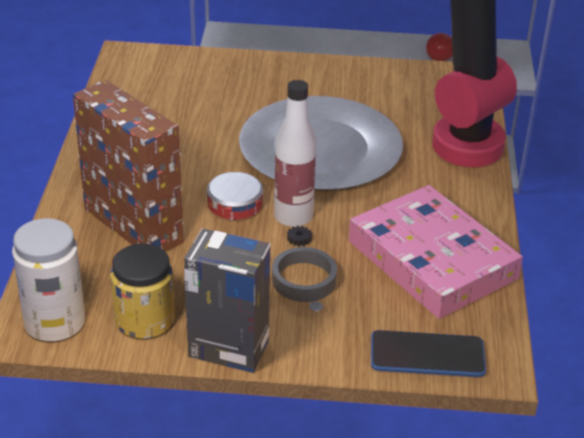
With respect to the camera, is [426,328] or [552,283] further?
[552,283]

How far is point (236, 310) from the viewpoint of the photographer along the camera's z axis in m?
1.49

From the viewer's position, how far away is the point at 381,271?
5.617ft

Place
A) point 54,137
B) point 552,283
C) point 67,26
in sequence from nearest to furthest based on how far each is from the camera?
1. point 552,283
2. point 54,137
3. point 67,26

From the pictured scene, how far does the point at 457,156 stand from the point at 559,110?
5.959 feet

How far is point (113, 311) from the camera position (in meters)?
1.63

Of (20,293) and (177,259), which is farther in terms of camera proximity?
(177,259)

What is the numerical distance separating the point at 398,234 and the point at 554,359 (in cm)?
120.2

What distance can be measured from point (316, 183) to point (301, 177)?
12.2 cm

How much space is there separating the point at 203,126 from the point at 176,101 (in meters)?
0.09

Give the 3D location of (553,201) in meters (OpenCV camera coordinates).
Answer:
(0.721, -0.049, 3.262)

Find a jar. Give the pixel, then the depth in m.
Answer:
[142,290], 1.533 m

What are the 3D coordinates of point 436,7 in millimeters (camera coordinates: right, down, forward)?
(504, -737, 4123)

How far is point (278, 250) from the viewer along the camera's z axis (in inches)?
68.63

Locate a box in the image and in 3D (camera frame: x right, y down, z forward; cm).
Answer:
(434, 250), at (20.3, 4.5, 168.5)

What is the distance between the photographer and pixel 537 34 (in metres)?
4.00

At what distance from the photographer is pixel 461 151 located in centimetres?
190.1

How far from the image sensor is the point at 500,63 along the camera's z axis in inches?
74.08

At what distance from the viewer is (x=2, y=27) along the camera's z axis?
3934 mm
